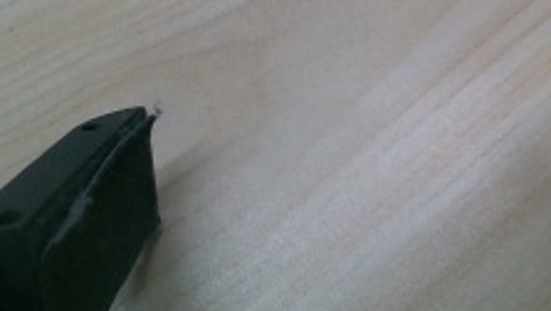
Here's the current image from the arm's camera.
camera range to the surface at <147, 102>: 12.8 centimeters.
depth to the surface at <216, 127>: 12.4 centimeters.
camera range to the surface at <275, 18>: 13.4 centimeters.
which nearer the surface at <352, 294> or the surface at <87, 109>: The surface at <352, 294>.
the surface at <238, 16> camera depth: 13.5 centimeters.
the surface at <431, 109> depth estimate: 12.2 centimeters.
